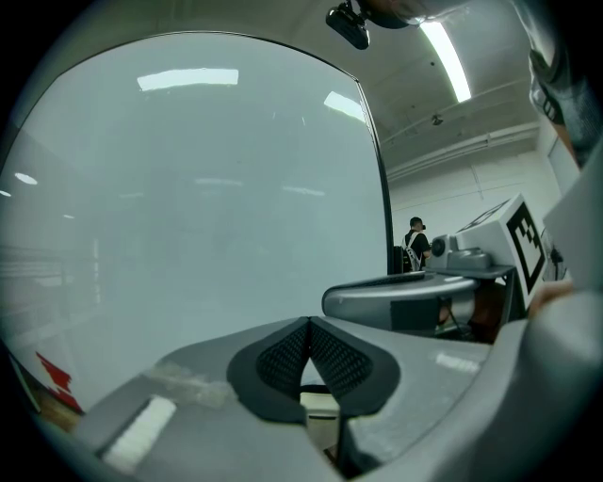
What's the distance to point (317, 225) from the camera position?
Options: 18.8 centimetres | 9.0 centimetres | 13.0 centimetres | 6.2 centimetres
18.8 centimetres

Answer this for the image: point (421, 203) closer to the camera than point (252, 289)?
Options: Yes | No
No

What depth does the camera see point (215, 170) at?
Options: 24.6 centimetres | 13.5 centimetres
13.5 centimetres

